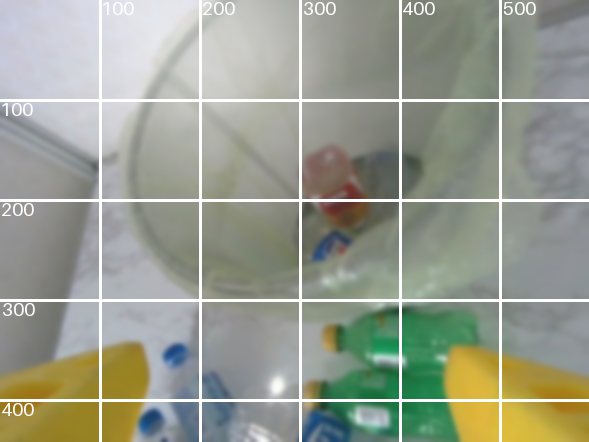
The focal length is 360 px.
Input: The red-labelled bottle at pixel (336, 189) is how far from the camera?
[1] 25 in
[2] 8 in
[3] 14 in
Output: [3] 14 in
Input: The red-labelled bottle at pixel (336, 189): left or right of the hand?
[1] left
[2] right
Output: [2] right
